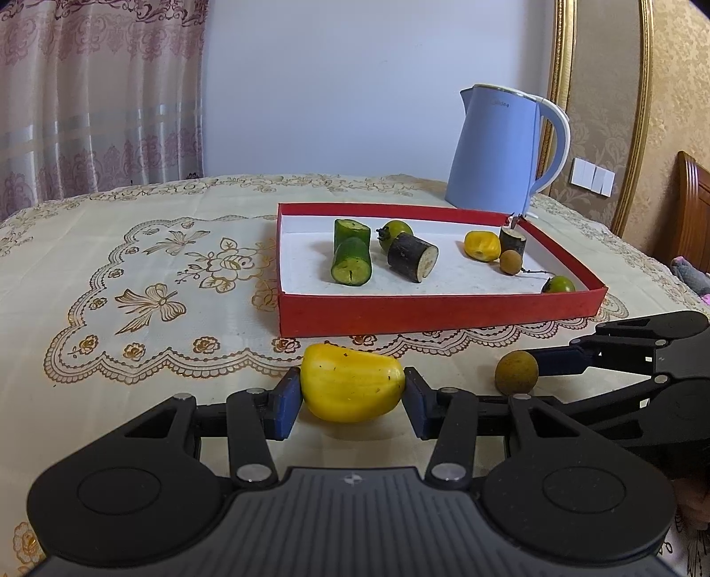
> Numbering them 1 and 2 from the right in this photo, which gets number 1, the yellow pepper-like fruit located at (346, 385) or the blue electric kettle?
the blue electric kettle
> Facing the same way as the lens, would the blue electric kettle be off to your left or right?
right
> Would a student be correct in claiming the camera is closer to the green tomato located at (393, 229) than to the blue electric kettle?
yes
